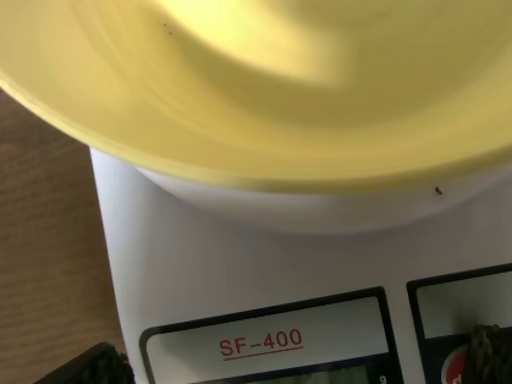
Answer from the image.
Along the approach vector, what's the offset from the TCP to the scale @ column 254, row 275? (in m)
0.015 meters
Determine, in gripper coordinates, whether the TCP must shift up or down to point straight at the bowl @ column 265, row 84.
up
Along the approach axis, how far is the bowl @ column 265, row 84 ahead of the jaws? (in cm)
2.0 centimeters
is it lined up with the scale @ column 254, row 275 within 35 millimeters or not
yes
